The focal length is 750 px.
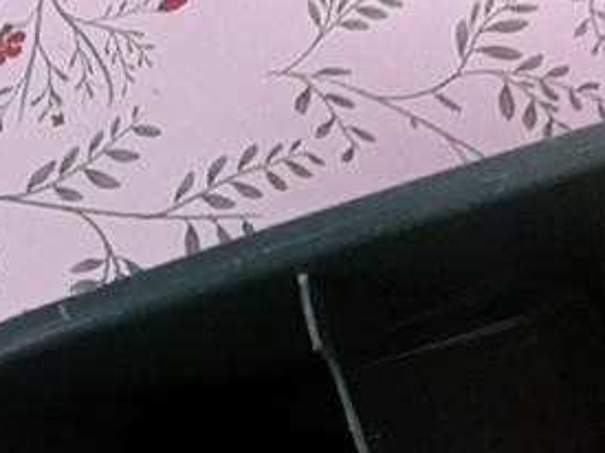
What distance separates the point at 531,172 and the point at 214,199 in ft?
0.35

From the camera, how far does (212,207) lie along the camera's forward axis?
0.594 ft

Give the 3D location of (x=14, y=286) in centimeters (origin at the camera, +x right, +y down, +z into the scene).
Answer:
(-7.4, 1.5, 18.2)

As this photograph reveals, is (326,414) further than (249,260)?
Yes

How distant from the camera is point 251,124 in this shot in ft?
0.61

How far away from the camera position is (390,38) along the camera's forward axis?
0.19 metres

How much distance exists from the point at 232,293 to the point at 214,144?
0.10m

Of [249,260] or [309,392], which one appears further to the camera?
[309,392]

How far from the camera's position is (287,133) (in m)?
0.18

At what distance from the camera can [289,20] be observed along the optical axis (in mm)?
192

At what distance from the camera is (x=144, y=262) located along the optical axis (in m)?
0.18

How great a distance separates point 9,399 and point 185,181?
0.302ft

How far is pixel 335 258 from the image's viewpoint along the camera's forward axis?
0.292ft

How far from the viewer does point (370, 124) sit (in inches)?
7.17

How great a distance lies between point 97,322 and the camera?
0.09 m

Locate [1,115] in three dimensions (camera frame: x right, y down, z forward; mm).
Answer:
(-83, -32, 195)

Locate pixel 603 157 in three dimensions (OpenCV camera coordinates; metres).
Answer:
(0.036, -0.009, 0.085)

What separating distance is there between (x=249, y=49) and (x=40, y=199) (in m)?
0.07

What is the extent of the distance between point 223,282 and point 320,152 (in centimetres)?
9.9

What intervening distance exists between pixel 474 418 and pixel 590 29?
104 mm
